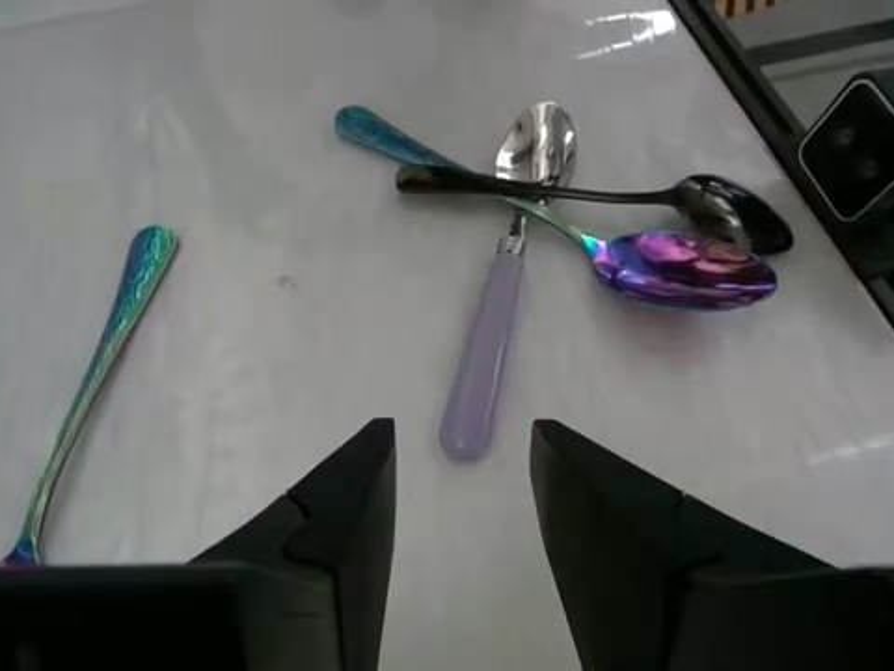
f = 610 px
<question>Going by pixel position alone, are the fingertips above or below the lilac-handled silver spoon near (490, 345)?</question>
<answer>Below.</answer>
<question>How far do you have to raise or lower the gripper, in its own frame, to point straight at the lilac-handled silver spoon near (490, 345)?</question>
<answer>32 mm down.</answer>
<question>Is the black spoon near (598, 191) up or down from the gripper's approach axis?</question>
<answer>Up.</answer>
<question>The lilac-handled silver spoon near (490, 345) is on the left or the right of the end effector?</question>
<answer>Right.</answer>
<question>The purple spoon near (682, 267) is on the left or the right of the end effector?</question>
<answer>Right.</answer>
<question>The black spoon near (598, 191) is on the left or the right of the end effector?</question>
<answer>Right.</answer>
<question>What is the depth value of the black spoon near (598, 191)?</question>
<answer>Roughly 282 mm.</answer>
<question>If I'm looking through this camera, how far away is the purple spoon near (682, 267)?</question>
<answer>Roughly 238 mm.</answer>
